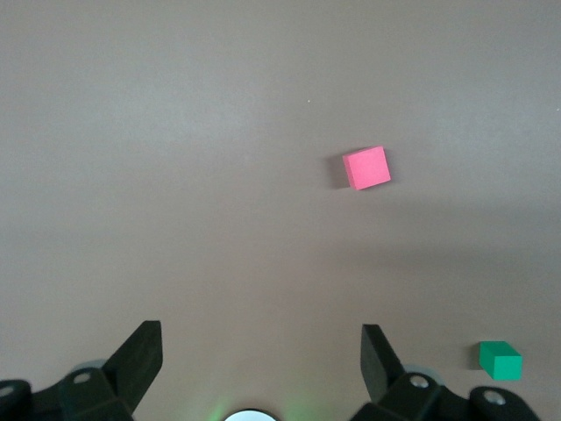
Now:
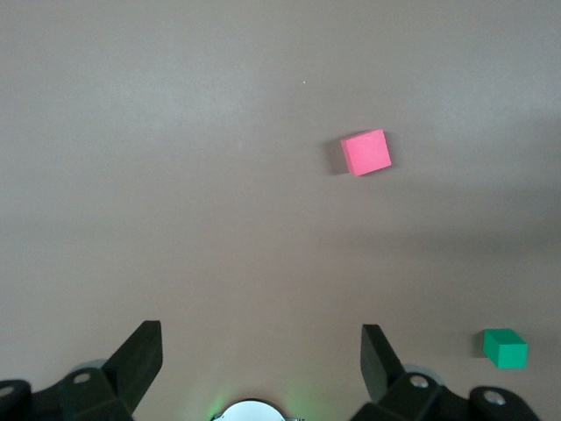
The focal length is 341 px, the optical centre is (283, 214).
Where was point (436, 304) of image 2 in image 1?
[433, 316]
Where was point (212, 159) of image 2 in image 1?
[219, 171]
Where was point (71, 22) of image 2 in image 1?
[90, 40]
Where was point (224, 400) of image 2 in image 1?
[224, 409]
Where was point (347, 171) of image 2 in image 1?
[348, 185]
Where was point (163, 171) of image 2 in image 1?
[172, 182]
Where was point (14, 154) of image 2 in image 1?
[28, 163]
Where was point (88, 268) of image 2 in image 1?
[94, 275]
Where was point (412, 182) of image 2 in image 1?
[410, 197]
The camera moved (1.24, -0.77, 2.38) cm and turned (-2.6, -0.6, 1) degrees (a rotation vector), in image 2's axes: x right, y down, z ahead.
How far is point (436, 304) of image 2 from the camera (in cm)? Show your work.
In image 1: (433, 316)
Lens distortion: small
Without the rotation = (433, 316) rotated by (2.6, 0.6, -1) degrees = (437, 297)
Parallax in y = 297 - 304 = -7 px, too small to triangulate
Depth ≈ 64.4 cm
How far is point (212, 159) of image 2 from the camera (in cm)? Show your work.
In image 1: (219, 171)
Lens distortion: small
Without the rotation = (219, 171) rotated by (2.6, 0.6, -1) degrees = (221, 156)
Parallax in x = 221 - 212 = 9 px, too small to triangulate
Depth ≈ 60.0 cm
